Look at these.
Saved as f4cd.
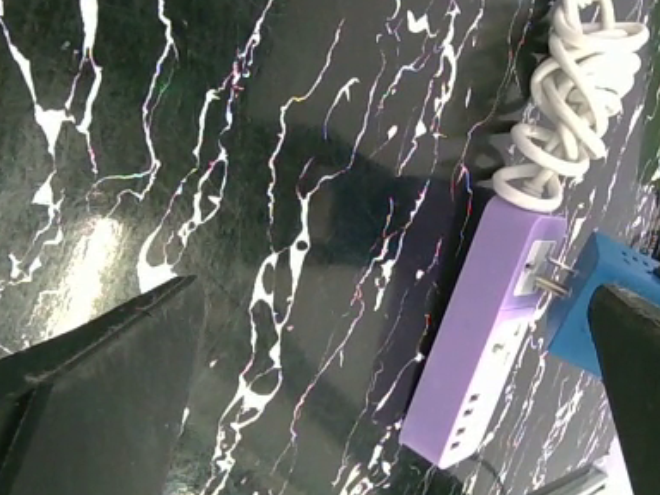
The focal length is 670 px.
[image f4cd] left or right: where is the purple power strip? right
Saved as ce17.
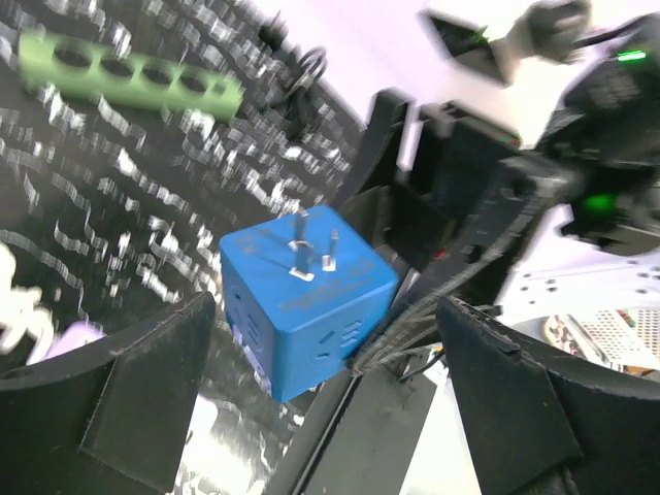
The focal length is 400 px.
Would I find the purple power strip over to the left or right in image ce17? left
